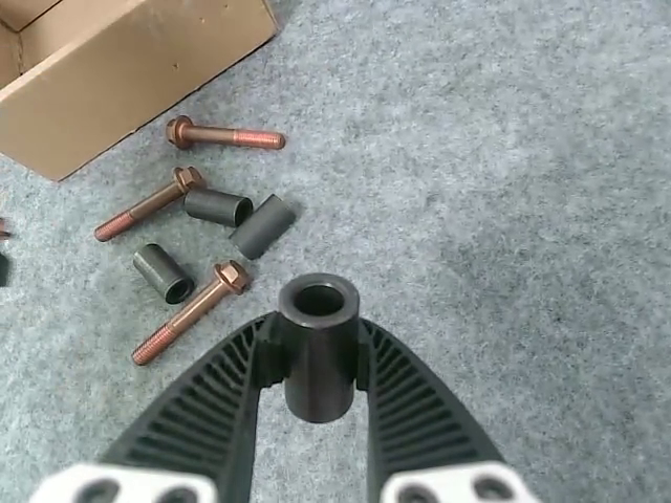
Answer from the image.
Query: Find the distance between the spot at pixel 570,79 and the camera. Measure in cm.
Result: 24.6 centimeters
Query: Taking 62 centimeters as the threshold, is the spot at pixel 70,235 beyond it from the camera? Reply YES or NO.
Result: NO
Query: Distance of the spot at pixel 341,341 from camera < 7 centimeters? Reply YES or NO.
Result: NO
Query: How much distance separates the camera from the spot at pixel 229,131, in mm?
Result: 285 millimeters
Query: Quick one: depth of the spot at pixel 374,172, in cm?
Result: 25.8 centimeters
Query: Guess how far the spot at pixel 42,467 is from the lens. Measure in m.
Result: 0.250 meters
